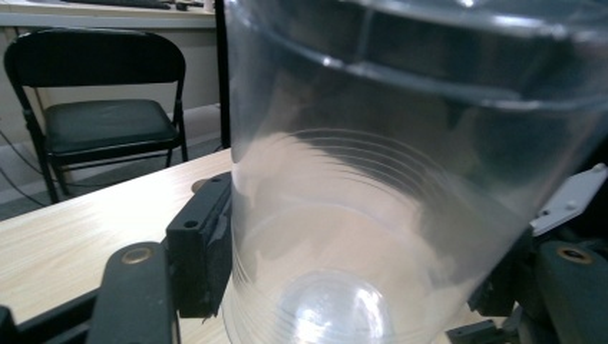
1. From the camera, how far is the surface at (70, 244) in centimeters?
35.7 cm.
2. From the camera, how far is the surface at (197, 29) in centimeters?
162.4 cm.
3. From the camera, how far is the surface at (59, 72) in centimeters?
84.9 cm.
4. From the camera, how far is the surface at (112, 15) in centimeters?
119.3 cm.
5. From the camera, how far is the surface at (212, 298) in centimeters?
7.5 cm.
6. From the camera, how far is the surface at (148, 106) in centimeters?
128.3 cm.
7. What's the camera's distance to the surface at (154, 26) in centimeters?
133.7 cm.
